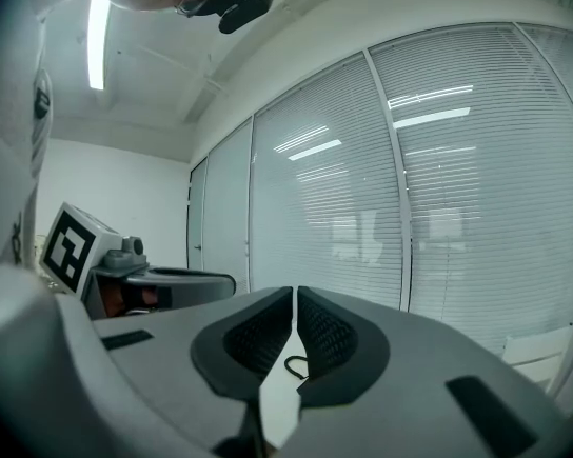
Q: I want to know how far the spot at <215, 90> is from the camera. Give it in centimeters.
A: 204.6 cm
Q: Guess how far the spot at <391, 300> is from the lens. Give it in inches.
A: 24.0 in
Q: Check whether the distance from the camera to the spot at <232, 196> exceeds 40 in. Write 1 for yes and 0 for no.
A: 1
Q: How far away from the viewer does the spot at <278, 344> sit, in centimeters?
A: 9.4 cm
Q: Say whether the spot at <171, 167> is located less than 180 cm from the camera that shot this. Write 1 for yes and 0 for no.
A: 0
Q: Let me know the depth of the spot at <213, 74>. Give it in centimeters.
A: 180.3 cm
